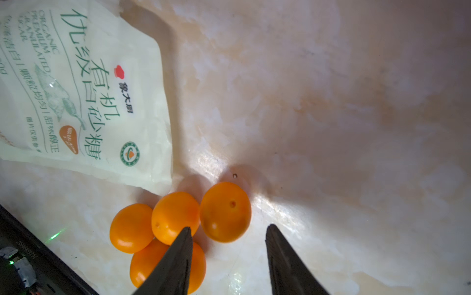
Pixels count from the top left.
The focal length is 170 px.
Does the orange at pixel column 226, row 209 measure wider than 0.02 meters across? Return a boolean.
True

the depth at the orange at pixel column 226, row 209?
0.095 meters

